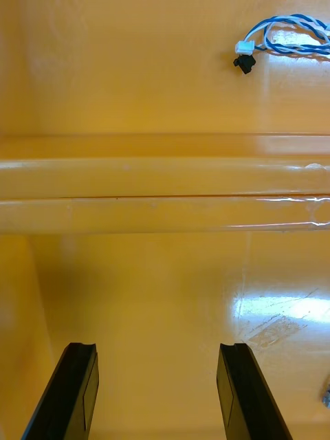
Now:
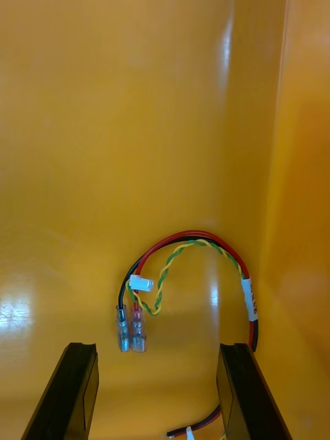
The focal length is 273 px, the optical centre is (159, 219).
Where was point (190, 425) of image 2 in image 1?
out of view
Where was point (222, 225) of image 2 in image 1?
out of view
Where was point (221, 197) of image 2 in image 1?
out of view
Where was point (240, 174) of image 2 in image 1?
out of view
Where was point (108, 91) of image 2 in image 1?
out of view
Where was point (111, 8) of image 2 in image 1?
out of view
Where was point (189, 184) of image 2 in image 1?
out of view
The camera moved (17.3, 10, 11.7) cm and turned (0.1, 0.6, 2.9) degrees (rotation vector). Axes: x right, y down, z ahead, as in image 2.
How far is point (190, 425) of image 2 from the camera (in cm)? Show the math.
Same point in image 1: out of view, so can't triangulate
Depth by eye ≈ 15.6 cm
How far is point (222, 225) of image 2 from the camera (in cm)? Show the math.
Same point in image 1: out of view, so can't triangulate
Depth by eye ≈ 11.5 cm
